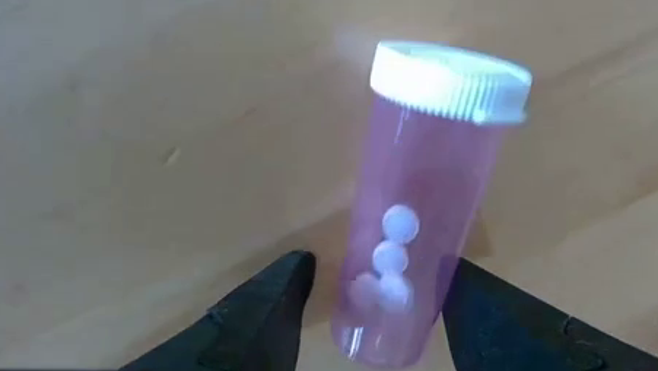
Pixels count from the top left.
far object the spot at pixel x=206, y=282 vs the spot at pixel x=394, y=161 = the spot at pixel x=206, y=282
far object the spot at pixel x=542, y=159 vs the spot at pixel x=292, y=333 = the spot at pixel x=542, y=159
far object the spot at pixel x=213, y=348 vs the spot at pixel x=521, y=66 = the spot at pixel x=521, y=66
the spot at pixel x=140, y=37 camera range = 83 mm
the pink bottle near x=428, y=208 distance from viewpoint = 87 mm
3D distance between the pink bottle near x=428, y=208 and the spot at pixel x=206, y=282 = 54 mm
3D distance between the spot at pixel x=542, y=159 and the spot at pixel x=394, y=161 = 46 mm
